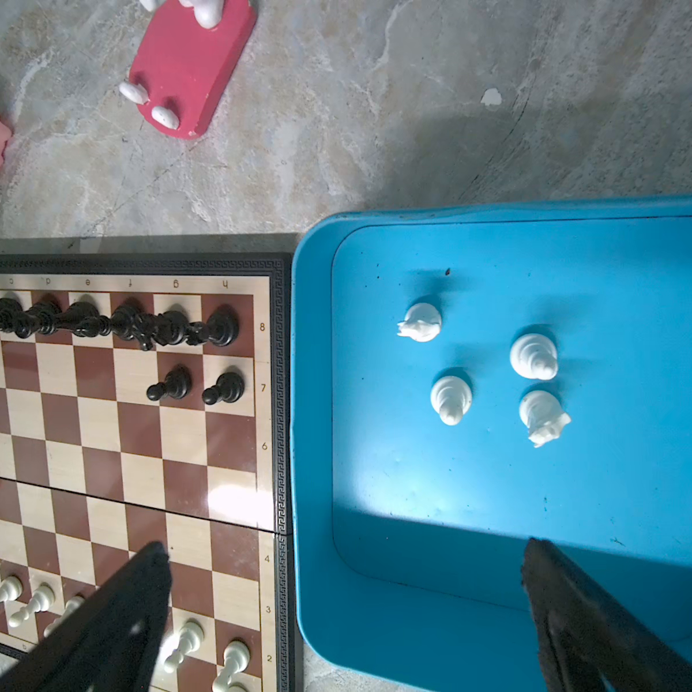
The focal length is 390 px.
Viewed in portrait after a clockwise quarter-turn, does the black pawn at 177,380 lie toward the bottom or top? Top.
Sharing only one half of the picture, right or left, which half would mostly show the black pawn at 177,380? Left.
